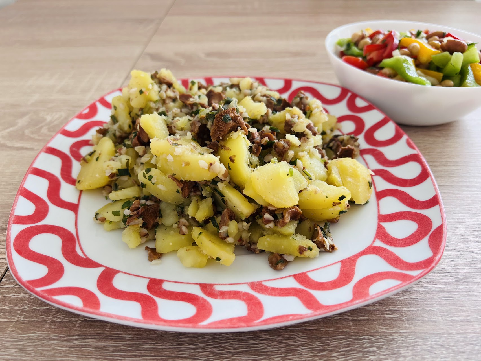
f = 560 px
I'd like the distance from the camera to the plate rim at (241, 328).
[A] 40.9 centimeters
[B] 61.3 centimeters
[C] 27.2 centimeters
[C]
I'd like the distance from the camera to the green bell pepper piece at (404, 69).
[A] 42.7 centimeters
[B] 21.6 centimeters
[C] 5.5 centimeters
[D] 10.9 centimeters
[A]
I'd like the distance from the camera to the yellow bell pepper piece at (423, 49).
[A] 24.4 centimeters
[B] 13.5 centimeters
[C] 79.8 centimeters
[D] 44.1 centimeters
[D]
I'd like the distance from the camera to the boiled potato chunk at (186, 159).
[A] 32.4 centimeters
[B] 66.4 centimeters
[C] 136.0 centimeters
[A]
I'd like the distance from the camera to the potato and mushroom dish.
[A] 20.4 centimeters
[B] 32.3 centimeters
[B]
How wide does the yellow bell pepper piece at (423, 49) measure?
1.4 centimeters.
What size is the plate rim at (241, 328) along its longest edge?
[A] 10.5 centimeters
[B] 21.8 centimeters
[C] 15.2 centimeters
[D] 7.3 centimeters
[B]
